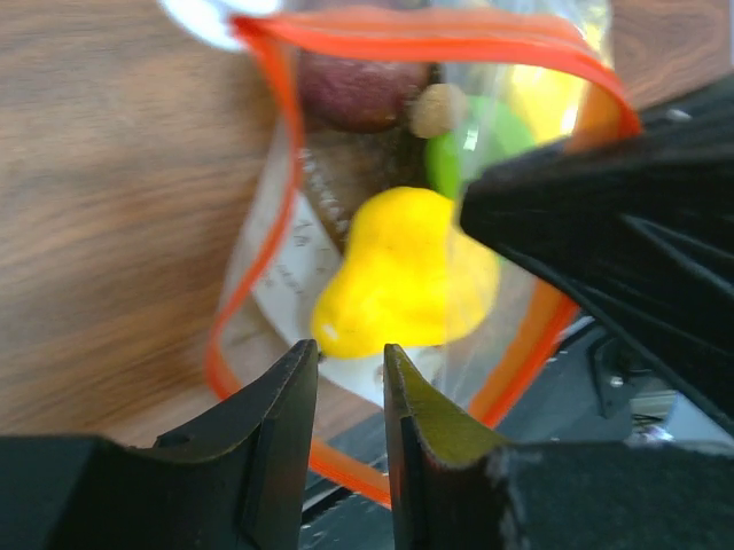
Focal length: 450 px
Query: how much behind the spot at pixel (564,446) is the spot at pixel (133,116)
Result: 14.5 cm
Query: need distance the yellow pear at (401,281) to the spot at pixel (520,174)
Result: 9.8 cm
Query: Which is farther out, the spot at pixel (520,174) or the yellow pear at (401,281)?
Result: the yellow pear at (401,281)
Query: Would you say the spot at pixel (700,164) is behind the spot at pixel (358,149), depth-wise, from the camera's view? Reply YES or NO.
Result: NO
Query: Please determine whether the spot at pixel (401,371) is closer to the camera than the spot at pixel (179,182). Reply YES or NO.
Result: YES
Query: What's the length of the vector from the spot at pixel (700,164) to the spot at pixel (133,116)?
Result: 19.1 cm
